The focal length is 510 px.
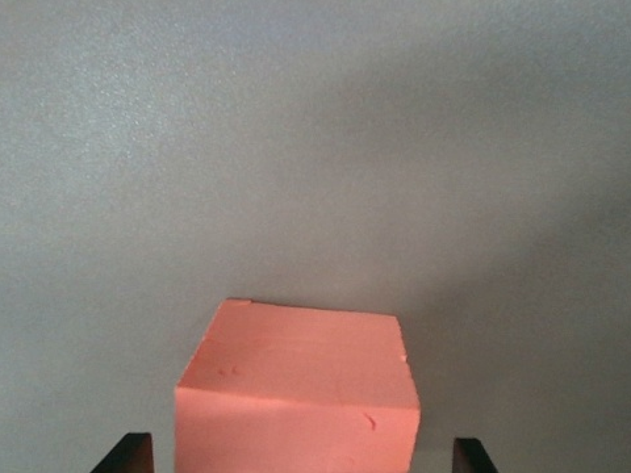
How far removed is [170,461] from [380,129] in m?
0.151

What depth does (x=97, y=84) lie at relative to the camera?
0.166 m

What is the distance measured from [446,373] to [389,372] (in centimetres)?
5.4

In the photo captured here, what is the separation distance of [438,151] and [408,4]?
1.75 inches

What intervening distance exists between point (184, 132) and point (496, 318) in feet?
0.405

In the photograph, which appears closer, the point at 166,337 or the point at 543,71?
the point at 543,71

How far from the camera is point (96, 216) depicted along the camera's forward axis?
0.578 ft

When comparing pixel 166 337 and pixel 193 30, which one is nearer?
pixel 193 30

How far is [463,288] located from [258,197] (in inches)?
3.02

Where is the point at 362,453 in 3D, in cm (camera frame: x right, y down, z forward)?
(1.2, 5.4, 12.3)

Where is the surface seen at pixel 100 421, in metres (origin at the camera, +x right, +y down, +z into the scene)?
(-0.084, 0.072, 0.196)

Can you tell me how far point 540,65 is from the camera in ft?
0.512

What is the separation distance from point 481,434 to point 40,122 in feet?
0.626

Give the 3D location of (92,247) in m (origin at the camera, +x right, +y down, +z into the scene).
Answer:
(-0.077, 0.004, 0.179)

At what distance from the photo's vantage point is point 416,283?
17.5 cm

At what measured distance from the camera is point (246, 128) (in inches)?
6.54

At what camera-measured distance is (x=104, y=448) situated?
200 mm

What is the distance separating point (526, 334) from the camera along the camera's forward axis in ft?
0.582

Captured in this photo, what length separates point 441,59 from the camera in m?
0.157

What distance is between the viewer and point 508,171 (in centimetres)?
16.4
